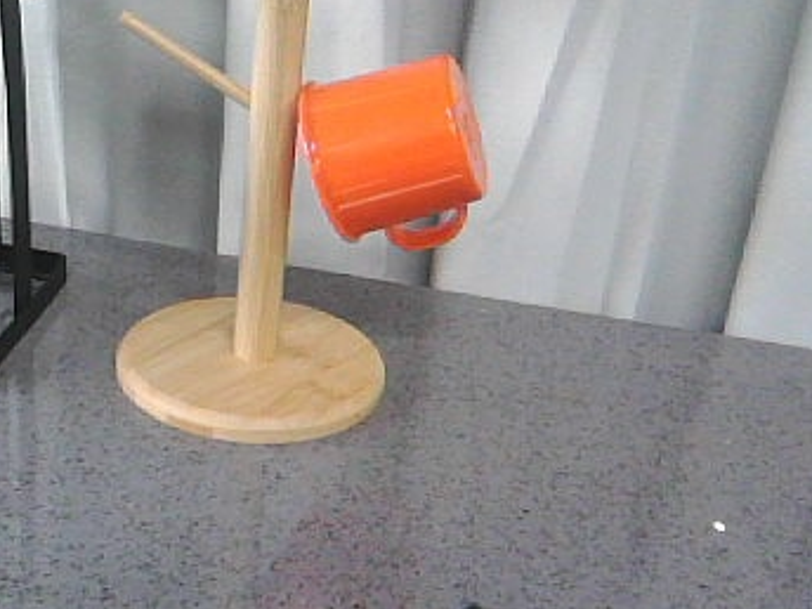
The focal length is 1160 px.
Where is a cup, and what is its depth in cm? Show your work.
Location: (393, 138)
Edges: (313, 177), (479, 142)
Size in pixels = sqrt((479 - 313)^2 + (177 - 142)^2) = 170 px
Real size ≈ 7.6 cm
Depth = focal length * real size / size in pixels = 1160 * 7.6 / 170 = 51.9 cm
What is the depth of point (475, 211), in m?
0.69
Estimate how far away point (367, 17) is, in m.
0.63
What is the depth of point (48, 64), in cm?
66.2
